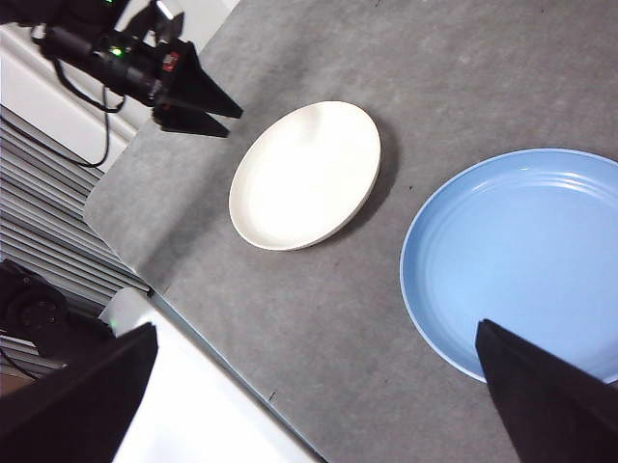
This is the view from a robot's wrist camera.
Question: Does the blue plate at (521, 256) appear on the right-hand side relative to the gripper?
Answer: Yep

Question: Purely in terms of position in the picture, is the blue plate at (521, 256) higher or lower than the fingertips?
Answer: Higher

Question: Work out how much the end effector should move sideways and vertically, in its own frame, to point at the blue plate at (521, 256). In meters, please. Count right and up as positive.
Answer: 0.165, -0.076

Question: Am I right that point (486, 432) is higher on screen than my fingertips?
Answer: Nope

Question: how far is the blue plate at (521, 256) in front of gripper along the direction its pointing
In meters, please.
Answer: 0.218

